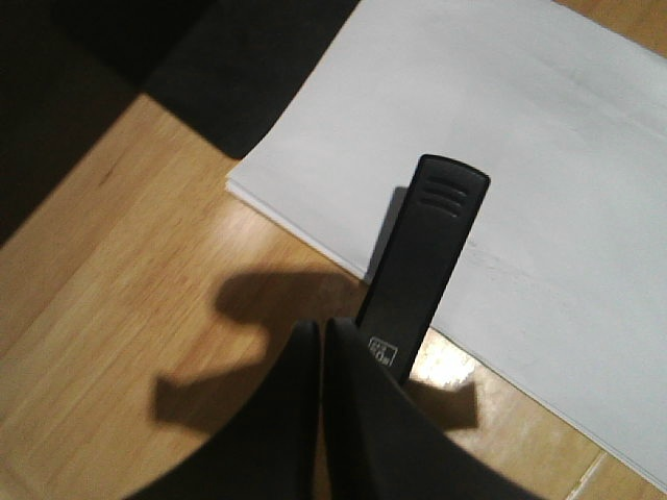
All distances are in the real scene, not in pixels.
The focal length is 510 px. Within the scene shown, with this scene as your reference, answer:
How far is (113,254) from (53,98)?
12.4 cm

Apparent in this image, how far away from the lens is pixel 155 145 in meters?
0.34

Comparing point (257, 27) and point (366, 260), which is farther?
point (257, 27)

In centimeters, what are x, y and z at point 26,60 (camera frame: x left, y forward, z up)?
(21.0, 36.6, 11.6)

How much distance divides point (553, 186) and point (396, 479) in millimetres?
274

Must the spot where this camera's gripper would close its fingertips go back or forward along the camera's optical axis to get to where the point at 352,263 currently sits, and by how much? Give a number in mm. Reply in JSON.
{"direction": "forward", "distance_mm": 175}

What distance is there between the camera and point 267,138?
325 millimetres

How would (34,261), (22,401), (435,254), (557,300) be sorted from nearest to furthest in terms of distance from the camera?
1. (435,254)
2. (557,300)
3. (22,401)
4. (34,261)

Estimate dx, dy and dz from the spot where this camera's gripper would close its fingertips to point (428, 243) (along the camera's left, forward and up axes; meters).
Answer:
(-0.047, 0.113, 0.022)

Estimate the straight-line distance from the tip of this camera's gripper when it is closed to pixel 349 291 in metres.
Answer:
0.17

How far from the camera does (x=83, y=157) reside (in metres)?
0.34

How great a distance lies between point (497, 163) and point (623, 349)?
0.396ft

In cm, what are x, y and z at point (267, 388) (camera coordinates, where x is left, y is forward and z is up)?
(0.9, 8.6, -2.7)

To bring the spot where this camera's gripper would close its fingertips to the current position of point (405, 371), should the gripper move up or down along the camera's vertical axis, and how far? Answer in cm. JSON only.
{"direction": "down", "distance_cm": 3.8}

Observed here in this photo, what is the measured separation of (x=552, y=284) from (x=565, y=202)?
4.8 cm

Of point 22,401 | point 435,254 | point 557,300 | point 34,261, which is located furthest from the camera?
point 34,261

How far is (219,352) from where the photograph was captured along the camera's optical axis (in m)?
0.30

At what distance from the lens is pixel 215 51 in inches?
13.64

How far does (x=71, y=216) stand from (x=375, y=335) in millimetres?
218

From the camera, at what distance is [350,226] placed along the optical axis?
30.2 cm

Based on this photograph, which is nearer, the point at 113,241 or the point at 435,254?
the point at 435,254

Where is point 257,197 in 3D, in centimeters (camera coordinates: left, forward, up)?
(4.0, 31.4, 1.7)

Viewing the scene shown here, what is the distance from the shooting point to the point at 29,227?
0.34 metres

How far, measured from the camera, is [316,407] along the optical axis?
0.292 ft

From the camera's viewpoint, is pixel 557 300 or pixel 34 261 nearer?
pixel 557 300

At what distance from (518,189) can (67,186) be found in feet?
0.93

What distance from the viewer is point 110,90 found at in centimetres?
35.2
